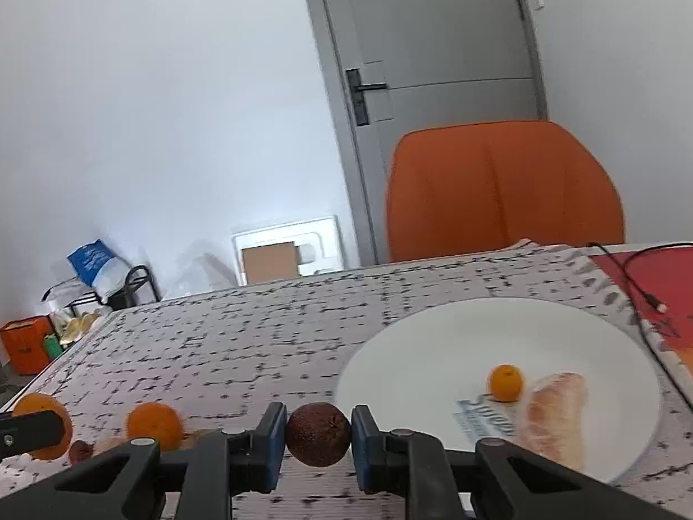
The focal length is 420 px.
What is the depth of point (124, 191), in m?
1.805
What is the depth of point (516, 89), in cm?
140.6
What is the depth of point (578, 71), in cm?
105.2
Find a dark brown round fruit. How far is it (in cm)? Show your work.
Position in the image: (318, 436)
Endpoints: (318, 402), (318, 467)
Size in the image = 467 − 402 = 65 px
Physical size ≈ 2.0 cm
Depth = focal length × physical size / size in the image = 420 × 2.0 / 65 = 12.9 cm
